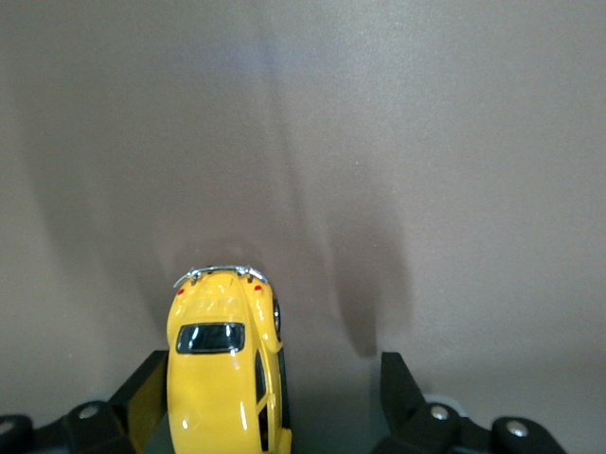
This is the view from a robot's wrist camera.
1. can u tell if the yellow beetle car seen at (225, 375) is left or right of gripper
left
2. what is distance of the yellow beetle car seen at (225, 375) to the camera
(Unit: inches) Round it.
~5 inches
